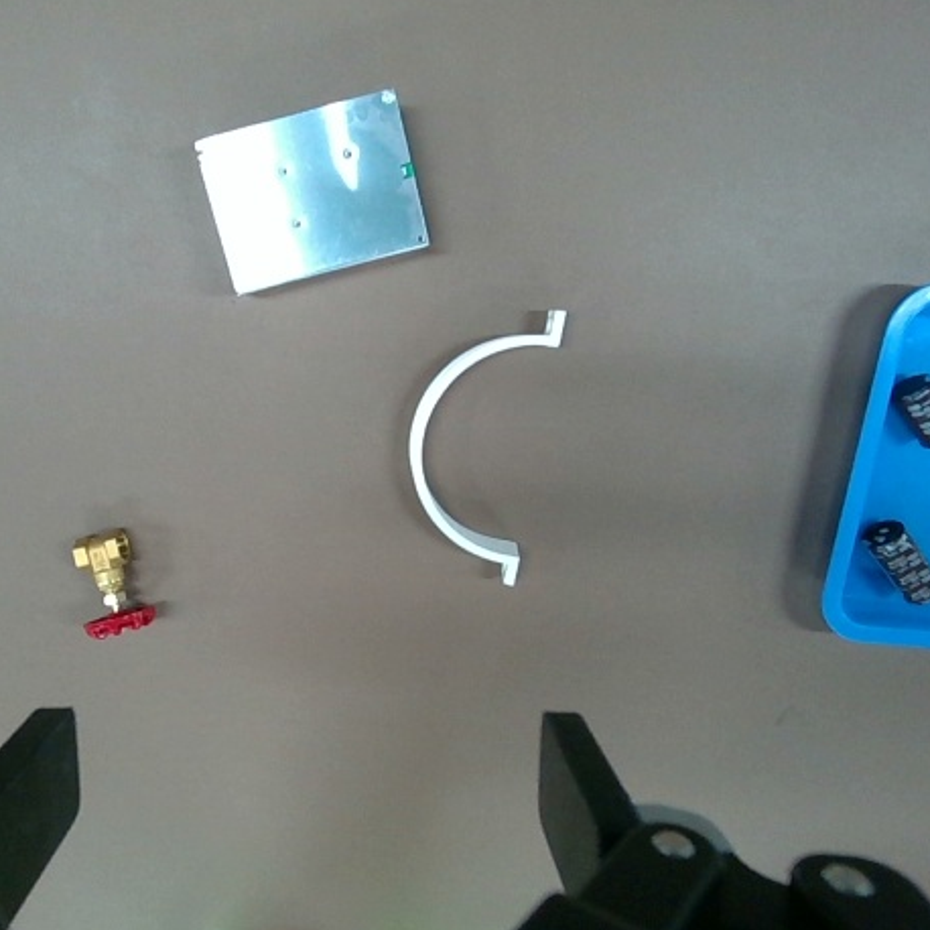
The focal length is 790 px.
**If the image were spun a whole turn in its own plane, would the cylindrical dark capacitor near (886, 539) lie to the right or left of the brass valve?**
right

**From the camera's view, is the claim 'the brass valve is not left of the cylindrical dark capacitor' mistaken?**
yes

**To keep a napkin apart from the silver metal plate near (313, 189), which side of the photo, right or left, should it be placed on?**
right

